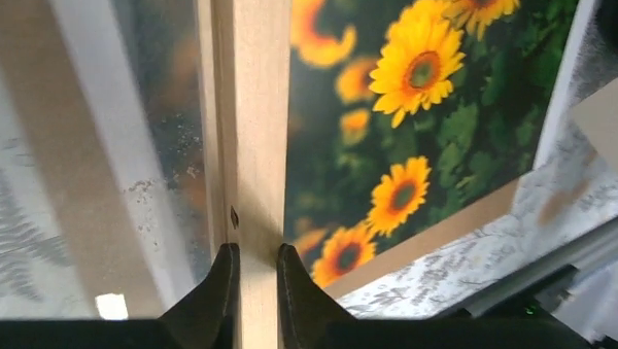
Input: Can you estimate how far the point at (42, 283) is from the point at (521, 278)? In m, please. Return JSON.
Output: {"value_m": 0.428}
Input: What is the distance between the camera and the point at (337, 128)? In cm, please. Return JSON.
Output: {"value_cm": 21.6}
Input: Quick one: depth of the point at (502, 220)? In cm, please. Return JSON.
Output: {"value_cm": 36.9}
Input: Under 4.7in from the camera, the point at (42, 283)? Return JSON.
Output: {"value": false}
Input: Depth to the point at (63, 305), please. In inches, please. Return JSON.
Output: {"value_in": 6.9}
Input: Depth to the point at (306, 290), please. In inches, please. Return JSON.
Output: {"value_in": 3.9}
